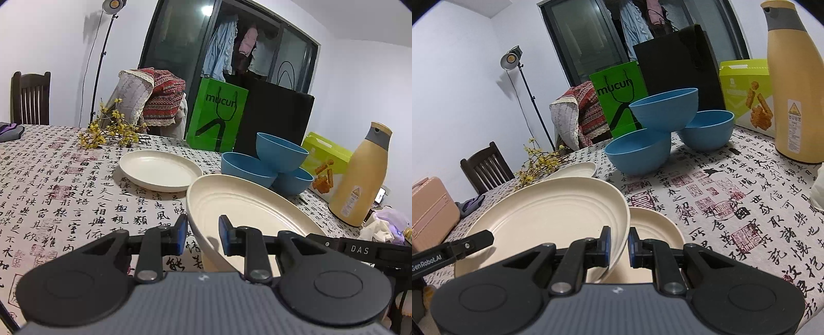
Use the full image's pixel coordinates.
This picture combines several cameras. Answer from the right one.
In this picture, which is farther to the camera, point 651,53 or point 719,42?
point 719,42

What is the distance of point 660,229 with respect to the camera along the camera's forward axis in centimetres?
24.2

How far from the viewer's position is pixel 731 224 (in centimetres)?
21.7

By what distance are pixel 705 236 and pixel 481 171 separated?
1.32 metres

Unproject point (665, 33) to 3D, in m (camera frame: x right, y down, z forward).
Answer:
(0.701, -2.306, 2.157)

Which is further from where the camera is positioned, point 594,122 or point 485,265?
point 594,122

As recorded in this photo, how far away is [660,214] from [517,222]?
0.18m

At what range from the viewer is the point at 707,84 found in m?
0.49

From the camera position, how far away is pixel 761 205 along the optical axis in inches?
8.54

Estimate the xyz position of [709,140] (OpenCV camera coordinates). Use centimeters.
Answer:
(19.1, -9.5, 36.5)

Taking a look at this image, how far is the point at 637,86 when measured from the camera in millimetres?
615

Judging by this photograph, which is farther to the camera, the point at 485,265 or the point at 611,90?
the point at 611,90

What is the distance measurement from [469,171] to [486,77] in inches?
41.01

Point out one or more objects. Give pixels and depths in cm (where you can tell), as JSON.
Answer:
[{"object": "lime snack box", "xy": [747, 85], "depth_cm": 36.4}, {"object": "tall yellow flask", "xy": [793, 90]}, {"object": "large cream plate", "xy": [546, 216], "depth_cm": 20.0}, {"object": "pink suitcase", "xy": [430, 208]}, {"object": "patterned tablecloth", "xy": [747, 206], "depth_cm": 22.9}]

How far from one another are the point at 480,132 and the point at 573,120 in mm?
779

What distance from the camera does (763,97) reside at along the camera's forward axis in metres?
0.33

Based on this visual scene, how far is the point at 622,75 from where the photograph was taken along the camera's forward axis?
1.956 feet

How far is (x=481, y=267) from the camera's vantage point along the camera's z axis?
0.15 meters
